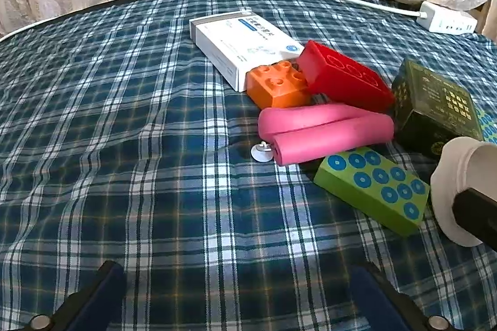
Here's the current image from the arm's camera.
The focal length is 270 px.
Cutting a taut straight cable from the camera to each object, which object, the white power strip or the bent pink foam tube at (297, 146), gets the shorter cable?
Answer: The bent pink foam tube.
After rotating the image 360 degrees, is the white power strip on the right or left of the bent pink foam tube?
Answer: Right.
Which side of the photo, bottom or top, should a crop start from so that the white power strip disappears before the bent pink foam tube?
Answer: Top.
Imagine showing someone this image flipped left-to-right; which object would they see farther left, the bent pink foam tube or the white power strip?
Answer: The white power strip.
In a camera coordinate system whose z axis points into the scene, would the bent pink foam tube sit at a higher z than the white power strip?
Answer: No.
